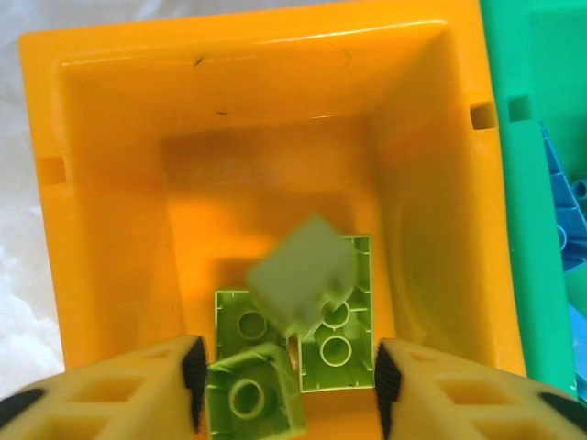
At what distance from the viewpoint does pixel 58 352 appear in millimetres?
167

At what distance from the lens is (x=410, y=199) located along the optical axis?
14.4cm

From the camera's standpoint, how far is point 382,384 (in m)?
0.088

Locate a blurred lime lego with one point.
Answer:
(300, 276)

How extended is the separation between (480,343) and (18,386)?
19.7 cm

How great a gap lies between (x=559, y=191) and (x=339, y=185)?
0.095 metres

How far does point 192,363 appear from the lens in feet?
0.268

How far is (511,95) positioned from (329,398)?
147 mm

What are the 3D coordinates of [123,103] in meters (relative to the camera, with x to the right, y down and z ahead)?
(-0.053, -0.039, 0.116)

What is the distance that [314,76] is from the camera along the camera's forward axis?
11.9 cm

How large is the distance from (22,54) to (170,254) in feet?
0.297

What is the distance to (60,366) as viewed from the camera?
0.168m

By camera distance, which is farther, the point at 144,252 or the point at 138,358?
the point at 144,252

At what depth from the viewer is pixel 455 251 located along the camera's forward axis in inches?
4.45

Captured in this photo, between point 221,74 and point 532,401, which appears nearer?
point 532,401

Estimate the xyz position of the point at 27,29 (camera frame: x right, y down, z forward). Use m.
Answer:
(-0.120, -0.089, 0.164)

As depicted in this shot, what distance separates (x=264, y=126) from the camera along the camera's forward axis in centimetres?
16.7

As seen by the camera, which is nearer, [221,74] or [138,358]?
[138,358]
